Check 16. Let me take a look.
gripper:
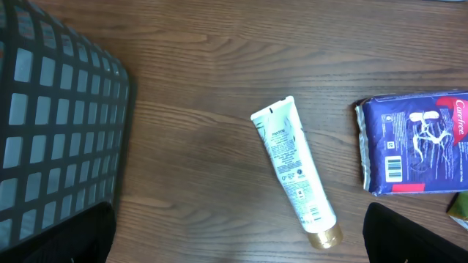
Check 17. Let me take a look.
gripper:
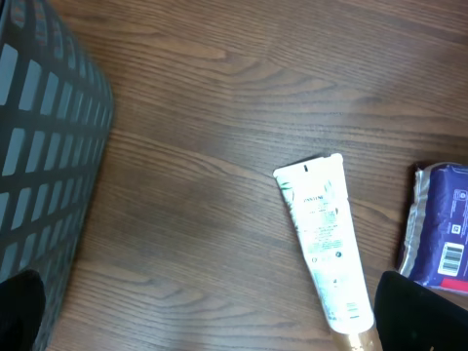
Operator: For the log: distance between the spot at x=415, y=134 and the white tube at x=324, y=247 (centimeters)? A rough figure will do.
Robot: 17 cm
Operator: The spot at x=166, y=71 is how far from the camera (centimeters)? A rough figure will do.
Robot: 37 cm
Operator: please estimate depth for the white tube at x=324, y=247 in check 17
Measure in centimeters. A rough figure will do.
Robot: 35 cm
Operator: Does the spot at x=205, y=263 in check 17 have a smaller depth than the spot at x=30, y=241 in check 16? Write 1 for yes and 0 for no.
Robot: 0
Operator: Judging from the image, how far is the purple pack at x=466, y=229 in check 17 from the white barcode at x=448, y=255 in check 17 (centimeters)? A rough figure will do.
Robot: 3 cm
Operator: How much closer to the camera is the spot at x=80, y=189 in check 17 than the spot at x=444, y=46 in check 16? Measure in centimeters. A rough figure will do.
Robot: 5 cm
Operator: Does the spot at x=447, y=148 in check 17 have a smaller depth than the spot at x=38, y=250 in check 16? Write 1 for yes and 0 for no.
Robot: 0
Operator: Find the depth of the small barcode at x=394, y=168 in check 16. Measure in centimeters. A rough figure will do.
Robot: 30 cm
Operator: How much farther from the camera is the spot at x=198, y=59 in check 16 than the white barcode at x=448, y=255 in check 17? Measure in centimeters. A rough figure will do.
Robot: 5 cm
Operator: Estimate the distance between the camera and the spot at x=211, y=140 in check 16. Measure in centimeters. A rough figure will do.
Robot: 39 cm
